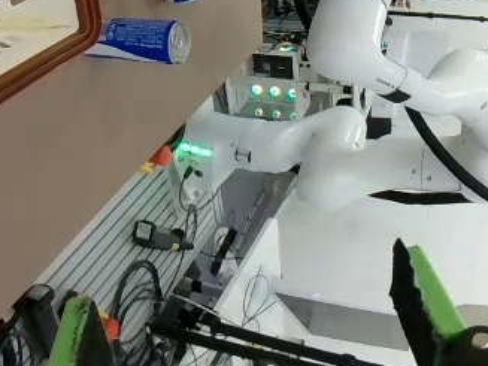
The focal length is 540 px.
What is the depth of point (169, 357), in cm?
115.5
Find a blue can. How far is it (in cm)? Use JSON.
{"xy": [138, 41], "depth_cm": 62.1}
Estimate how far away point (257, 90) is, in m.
3.365
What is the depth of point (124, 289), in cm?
109.7
